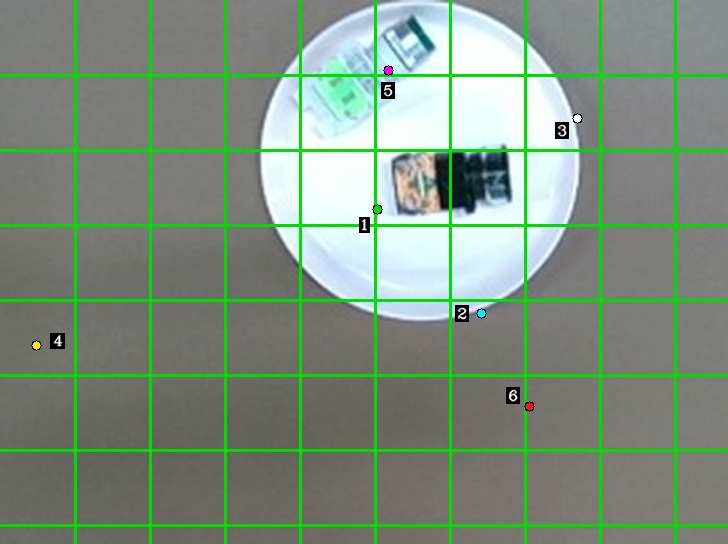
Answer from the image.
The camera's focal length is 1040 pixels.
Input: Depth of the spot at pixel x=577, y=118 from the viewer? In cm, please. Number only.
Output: 60.0
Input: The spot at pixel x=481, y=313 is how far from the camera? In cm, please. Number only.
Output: 62.6
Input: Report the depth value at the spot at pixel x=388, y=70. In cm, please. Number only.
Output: 58.3
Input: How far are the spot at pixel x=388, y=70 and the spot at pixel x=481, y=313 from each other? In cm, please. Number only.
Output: 15.6
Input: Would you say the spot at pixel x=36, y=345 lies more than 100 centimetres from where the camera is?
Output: nope
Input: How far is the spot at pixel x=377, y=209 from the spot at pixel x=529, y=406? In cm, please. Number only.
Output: 15.3
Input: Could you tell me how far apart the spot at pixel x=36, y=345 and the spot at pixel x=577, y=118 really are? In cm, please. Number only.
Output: 35.9
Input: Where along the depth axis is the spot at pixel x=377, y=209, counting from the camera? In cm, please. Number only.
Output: 62.1
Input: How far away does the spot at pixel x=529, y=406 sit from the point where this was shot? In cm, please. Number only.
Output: 63.1
